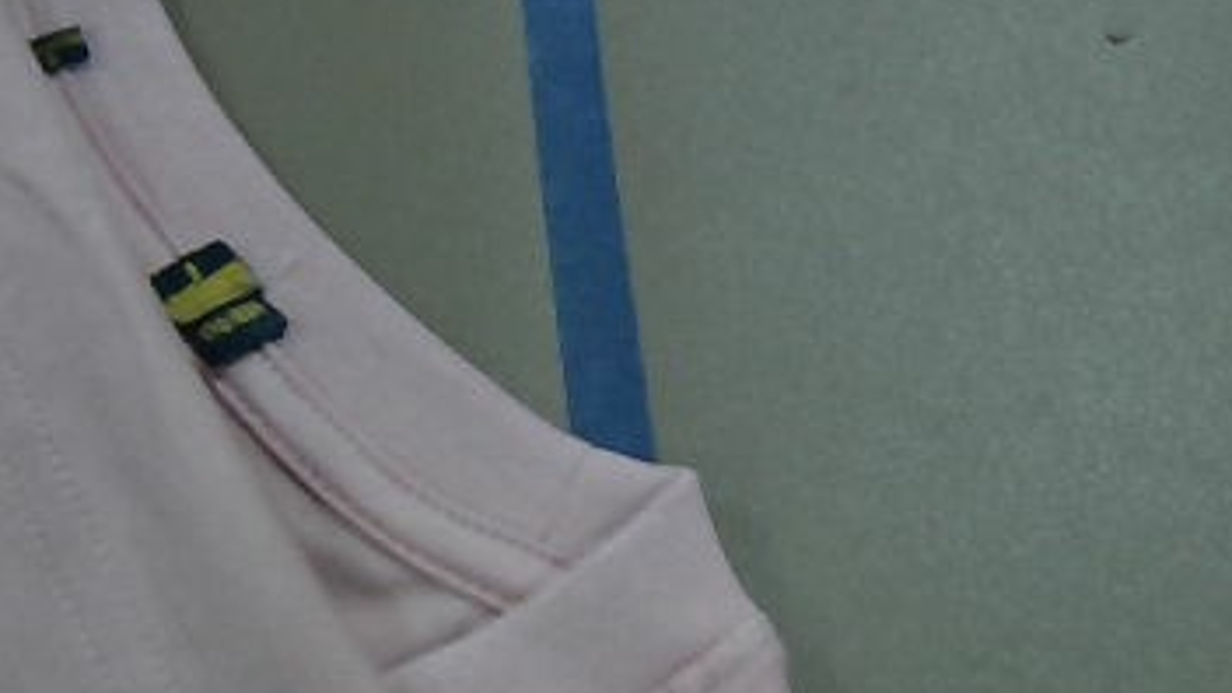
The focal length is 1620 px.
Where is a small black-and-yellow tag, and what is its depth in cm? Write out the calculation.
Location: (208, 292)
Opposite edges: (178, 330), (254, 280)
Apparent size = sqrt((254 - 178)**2 + (330 - 280)**2) = 91 px
Physical size ~ 1.1 cm
Depth = focal length * physical size / apparent size = 1620 * 1.1 / 91 = 19.6 cm
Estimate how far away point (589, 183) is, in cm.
21.4
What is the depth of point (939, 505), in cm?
19.2
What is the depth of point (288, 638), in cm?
18.0
